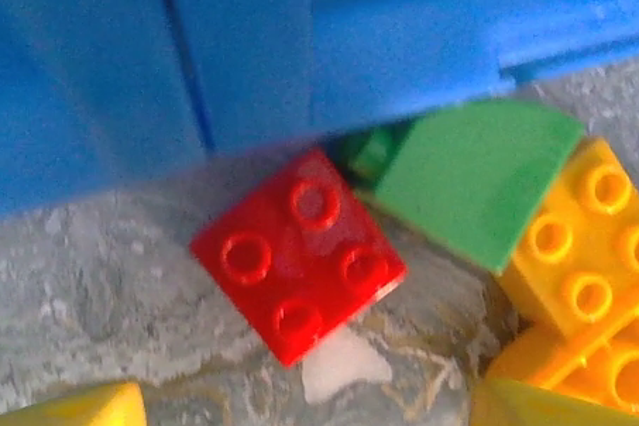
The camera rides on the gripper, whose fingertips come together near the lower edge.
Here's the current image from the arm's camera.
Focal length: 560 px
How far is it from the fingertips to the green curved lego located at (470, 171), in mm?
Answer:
The distance from the fingertips to the green curved lego located at (470, 171) is 51 mm.
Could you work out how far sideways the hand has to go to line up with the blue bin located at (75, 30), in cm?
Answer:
The sideways correction needed to align the end effector with the blue bin located at (75, 30) is 1.9 cm left.
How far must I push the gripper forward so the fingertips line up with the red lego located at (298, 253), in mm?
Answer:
Projected onto the approach axis, the distance from the fingertips to the red lego located at (298, 253) comes to 22 mm.
